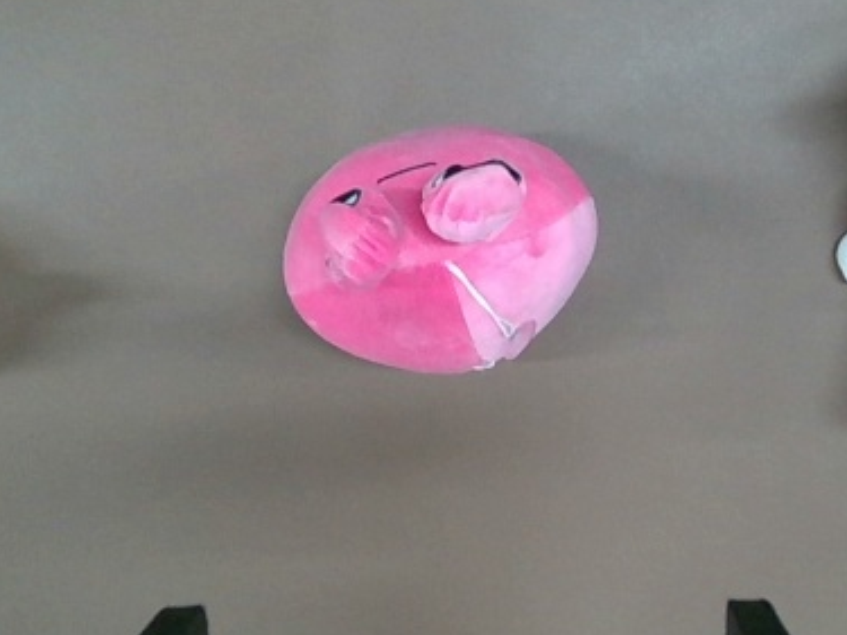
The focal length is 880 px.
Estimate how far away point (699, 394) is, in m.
0.625
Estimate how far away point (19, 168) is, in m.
0.606
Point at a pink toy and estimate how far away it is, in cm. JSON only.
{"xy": [443, 240], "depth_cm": 45.4}
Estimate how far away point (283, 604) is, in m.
0.657
